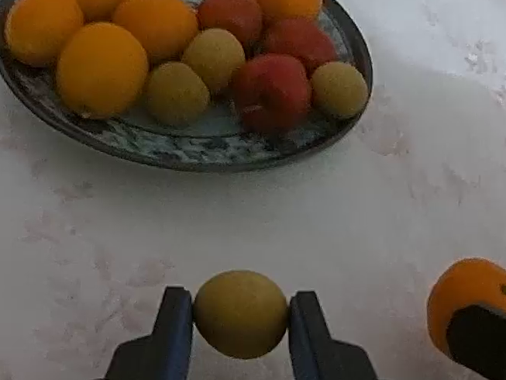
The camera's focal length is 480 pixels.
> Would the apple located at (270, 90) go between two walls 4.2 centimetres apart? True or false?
true
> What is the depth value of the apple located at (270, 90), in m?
Looks like 0.168 metres.
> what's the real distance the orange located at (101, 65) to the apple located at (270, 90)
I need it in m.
It comes to 0.060 metres.
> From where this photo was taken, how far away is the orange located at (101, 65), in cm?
Around 15.5 centimetres.
